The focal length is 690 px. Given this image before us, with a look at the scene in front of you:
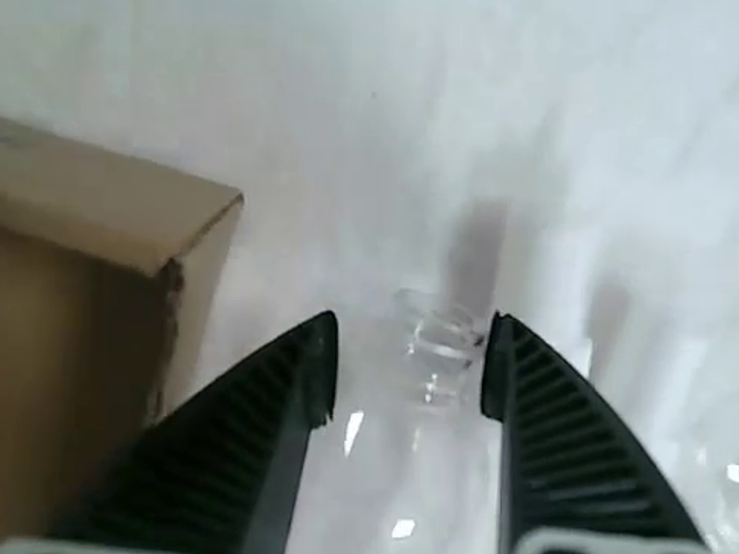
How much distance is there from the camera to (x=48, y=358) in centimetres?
15.3

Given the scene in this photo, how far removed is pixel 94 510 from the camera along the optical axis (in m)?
0.090

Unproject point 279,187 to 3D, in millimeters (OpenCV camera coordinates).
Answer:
(-19, -19, 144)

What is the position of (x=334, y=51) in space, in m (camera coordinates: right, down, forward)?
(-0.007, -0.045, 0.137)

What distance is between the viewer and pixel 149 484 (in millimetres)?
94

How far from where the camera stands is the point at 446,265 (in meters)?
0.148

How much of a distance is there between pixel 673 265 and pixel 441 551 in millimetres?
82

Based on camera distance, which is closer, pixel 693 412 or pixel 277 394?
pixel 277 394

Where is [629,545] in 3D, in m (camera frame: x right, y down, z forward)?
(0.030, 0.031, 0.083)

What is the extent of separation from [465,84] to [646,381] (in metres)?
0.075

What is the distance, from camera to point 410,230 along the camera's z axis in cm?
14.6

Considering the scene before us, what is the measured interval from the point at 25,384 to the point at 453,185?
0.339ft

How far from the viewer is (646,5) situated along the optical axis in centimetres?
13.5

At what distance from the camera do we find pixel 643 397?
0.501 feet

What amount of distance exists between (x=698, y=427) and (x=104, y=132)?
14.2 centimetres

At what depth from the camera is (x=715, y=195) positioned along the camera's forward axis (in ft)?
0.473

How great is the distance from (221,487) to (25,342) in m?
0.081

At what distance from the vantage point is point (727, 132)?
0.141 m
